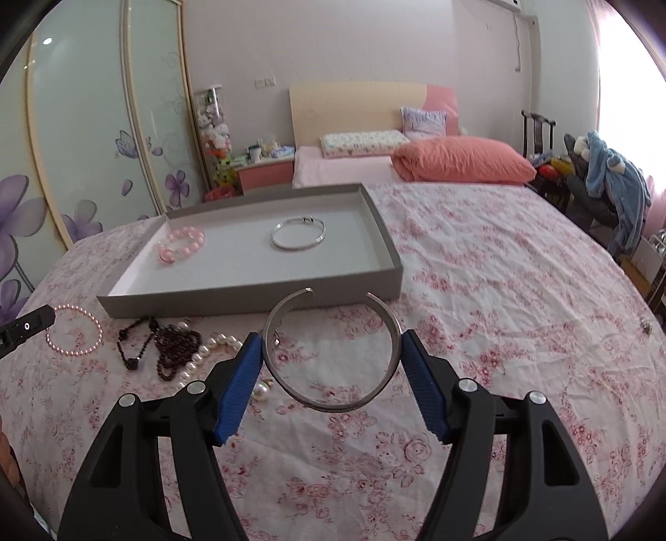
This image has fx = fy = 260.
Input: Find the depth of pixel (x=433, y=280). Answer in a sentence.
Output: As far as I can tell, pixel (x=433, y=280) is 0.236 meters from the camera.
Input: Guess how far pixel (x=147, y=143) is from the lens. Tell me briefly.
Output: In camera coordinates, pixel (x=147, y=143) has a depth of 1.178 meters.
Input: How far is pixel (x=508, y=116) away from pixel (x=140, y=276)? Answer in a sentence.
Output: Taking depth into account, pixel (x=508, y=116) and pixel (x=140, y=276) are 3.175 meters apart.
